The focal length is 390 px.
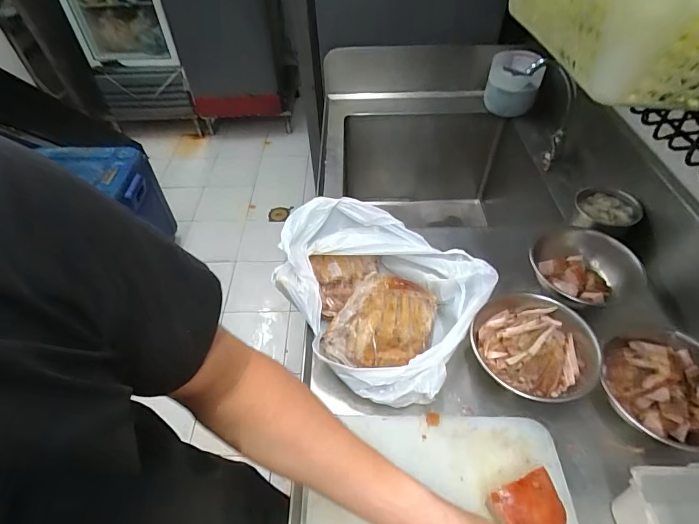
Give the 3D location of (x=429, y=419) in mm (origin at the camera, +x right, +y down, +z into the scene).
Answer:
(119, 234, 581)

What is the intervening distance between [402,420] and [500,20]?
1070mm

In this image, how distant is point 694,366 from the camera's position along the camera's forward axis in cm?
58.8

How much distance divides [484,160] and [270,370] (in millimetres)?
1183

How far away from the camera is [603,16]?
29.5cm

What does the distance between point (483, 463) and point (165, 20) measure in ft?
8.729

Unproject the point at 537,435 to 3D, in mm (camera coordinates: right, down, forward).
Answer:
(269, 247, 559)

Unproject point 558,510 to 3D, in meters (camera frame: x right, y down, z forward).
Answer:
(0.248, 0.294, 0.464)

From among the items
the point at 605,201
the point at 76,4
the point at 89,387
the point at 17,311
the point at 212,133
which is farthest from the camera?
the point at 212,133

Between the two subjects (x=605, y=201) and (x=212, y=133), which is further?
(x=212, y=133)

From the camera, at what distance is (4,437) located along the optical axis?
6.11 inches

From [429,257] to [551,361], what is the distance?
260 millimetres

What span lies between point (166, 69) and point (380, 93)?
1763 mm

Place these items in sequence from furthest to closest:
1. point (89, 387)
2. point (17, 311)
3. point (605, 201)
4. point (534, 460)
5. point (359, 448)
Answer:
point (605, 201) > point (534, 460) > point (359, 448) > point (89, 387) > point (17, 311)

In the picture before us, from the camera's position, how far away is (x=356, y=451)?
394mm

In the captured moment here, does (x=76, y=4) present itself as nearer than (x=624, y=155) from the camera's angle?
No

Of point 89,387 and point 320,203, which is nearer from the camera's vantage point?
point 89,387

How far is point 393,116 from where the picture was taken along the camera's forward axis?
121.5 centimetres

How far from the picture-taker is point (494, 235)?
0.866 meters

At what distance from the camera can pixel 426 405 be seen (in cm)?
61.4

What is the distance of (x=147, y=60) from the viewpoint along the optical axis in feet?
7.767

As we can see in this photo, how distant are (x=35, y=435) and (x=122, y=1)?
9.039 ft

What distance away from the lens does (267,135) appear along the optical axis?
2.587m
